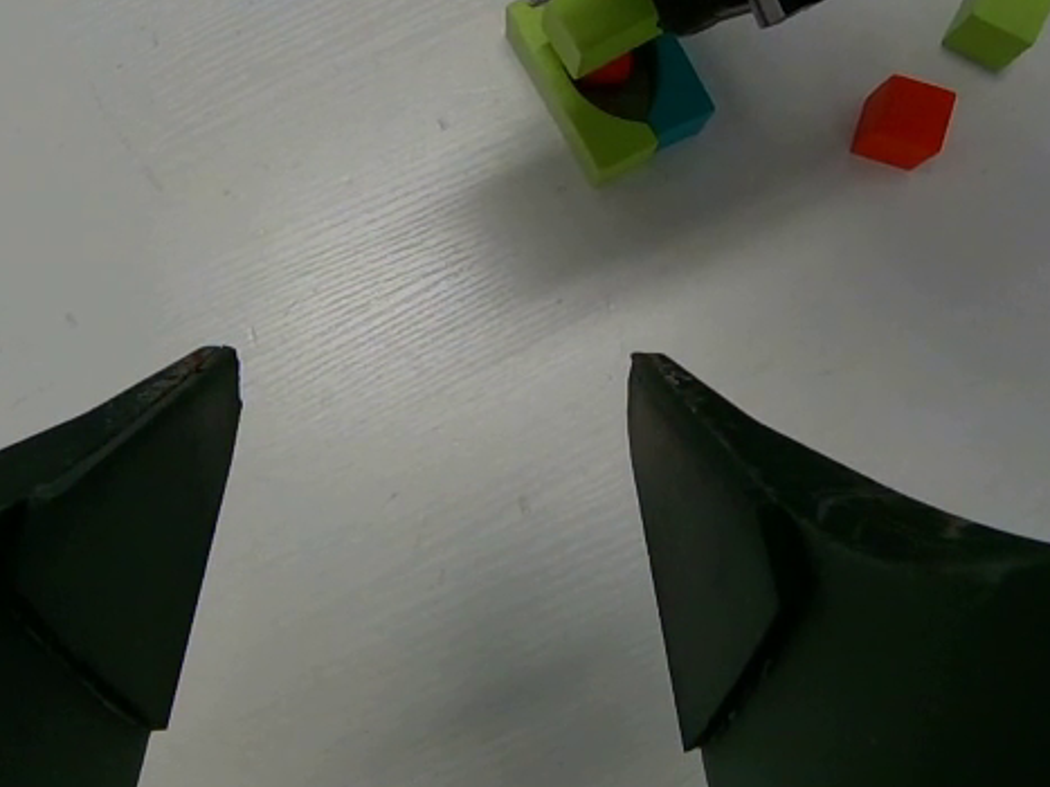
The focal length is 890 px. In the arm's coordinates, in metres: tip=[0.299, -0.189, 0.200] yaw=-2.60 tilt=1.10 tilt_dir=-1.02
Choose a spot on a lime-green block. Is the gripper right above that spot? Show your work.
Lime-green block: pixel (1003, 14)
Going straight down, the gripper lands at: (455, 421)
Gap right in the picture ≈ 0.206 m
Gap up in the picture ≈ 0.149 m
Picture right, in the arm's axes = (cos(yaw), sin(yaw)) = (cos(-2.60), sin(-2.60)) = (-0.857, -0.516)
Picture up, in the arm's axes = (-sin(yaw), cos(yaw)) = (0.516, -0.857)
Move = gap right * picture right + gap up * picture up = 0.206 * (-0.857, -0.516) + 0.149 * (0.516, -0.857) = (-0.100, -0.234) m
Goal = tip + move = (0.299, -0.189) + (-0.100, -0.234) = (0.199, -0.423) m
Length of the move = sqrt((-0.100)^2 + (-0.234)^2) = 0.254 m
Lined up (within 0.02 m)? 0.254 >= 0.02, so no
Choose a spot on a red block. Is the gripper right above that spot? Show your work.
Red block: pixel (904, 122)
Going straight down, the gripper lands at: (455, 421)
Gap right in the picture ≈ 0.166 m
Gap up in the picture ≈ 0.107 m
Picture right, in the arm's axes = (cos(yaw), sin(yaw)) = (cos(-2.60), sin(-2.60)) = (-0.857, -0.516)
Picture up, in the arm's axes = (-sin(yaw), cos(yaw)) = (0.516, -0.857)
Move = gap right * picture right + gap up * picture up = 0.166 * (-0.857, -0.516) + 0.107 * (0.516, -0.857) = (-0.087, -0.177) m
Goal = tip + move = (0.299, -0.189) + (-0.087, -0.177) = (0.212, -0.366) m
Length of the move = sqrt((-0.087)^2 + (-0.177)^2) = 0.197 m
Lined up (within 0.02 m)? 0.197 >= 0.02, so no
